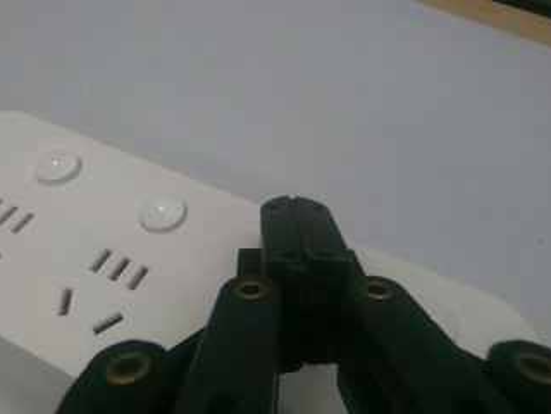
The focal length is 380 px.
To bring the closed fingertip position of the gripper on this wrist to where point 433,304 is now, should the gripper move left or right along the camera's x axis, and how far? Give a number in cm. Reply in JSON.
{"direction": "right", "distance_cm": 4.2}

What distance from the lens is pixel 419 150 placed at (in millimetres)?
191

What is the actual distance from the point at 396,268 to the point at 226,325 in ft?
0.222

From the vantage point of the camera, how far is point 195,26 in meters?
0.244

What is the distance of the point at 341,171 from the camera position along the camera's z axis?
0.582 ft

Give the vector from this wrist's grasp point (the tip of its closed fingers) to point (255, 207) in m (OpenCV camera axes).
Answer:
(-0.008, -0.006, 0.005)

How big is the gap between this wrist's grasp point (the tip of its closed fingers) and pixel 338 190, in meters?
0.065

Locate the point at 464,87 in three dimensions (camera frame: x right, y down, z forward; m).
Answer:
(0.112, -0.071, 0.230)

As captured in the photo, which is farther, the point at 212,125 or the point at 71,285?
the point at 212,125

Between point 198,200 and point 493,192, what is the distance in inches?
5.47

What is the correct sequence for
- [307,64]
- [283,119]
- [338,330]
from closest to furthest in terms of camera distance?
[338,330] < [283,119] < [307,64]

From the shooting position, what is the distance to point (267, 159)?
17.7 centimetres

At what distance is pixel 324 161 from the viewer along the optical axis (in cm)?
18.0

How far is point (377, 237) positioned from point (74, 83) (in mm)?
176

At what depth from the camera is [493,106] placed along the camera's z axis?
22.1 cm

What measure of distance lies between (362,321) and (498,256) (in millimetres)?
121

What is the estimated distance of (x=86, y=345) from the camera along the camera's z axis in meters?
0.089

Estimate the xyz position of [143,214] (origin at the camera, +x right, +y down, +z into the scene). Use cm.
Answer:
(-4.0, 0.2, 11.1)

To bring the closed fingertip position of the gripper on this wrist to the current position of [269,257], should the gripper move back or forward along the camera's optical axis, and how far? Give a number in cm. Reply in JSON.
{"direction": "back", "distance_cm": 3.6}

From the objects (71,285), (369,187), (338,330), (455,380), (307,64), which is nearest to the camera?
(455,380)

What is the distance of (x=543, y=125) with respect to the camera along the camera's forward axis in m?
0.215

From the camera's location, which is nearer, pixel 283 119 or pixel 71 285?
pixel 71 285

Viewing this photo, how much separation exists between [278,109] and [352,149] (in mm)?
45

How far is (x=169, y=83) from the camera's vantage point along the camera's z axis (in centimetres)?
20.4

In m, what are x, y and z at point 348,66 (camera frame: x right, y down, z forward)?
(0.044, -0.086, 0.232)

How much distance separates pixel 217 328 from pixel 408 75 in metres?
0.218

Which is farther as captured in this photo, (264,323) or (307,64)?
(307,64)
